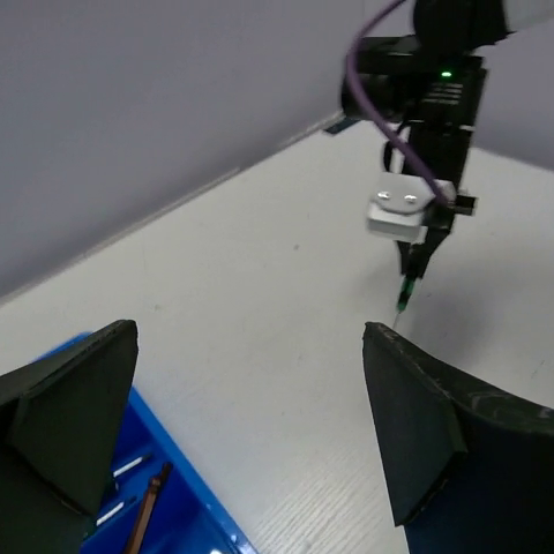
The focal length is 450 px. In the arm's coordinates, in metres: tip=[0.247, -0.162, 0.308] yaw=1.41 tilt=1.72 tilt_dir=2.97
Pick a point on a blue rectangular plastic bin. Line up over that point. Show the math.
Blue rectangular plastic bin: at (192, 524)
Where the gripper would land: below the image
Gap right in the image ≈ -0.085 m
Gap up in the image ≈ 0.044 m
Image right, in the arm's axes = (cos(yaw), sin(yaw)) = (cos(1.41), sin(1.41)) = (0.160, 0.987)
Image up, in the arm's axes = (-sin(yaw), cos(yaw)) = (-0.987, 0.160)
Move = gap right × image right + gap up × image up = -0.085 × (0.160, 0.987) + 0.044 × (-0.987, 0.160) = (-0.057, -0.077) m
Goal = tip + move = (0.247, -0.162) + (-0.057, -0.077) = (0.190, -0.239) m
Length of the move = √((-0.057)² + (-0.077)²) = 0.096 m
Lined up before the move (within 0.02 m)? 0.096 ≥ 0.02, so no
